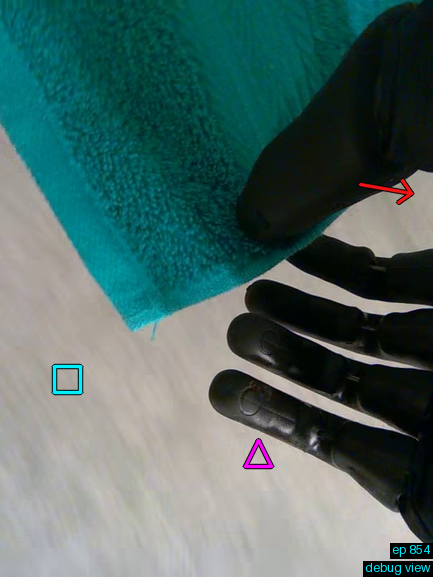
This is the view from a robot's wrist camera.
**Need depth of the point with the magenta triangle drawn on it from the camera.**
About 55.3 centimetres

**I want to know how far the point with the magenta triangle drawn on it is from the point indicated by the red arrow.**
About 46.7 centimetres

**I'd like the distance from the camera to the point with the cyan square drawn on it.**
About 54.1 centimetres

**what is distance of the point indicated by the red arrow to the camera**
About 54.2 centimetres

